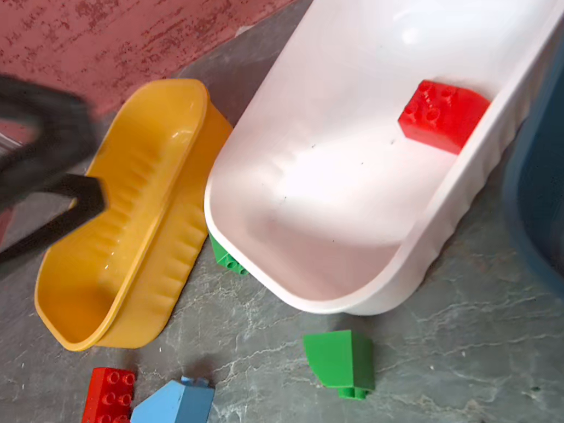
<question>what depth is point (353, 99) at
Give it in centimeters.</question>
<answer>About 30.8cm.</answer>
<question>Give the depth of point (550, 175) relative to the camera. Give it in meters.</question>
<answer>About 0.178m.</answer>
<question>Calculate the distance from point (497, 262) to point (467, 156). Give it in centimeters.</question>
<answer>About 7.1cm.</answer>
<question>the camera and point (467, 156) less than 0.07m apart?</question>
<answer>No.</answer>
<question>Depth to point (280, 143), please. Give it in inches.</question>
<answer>About 11.2in.</answer>
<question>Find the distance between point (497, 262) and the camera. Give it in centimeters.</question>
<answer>About 20.4cm.</answer>
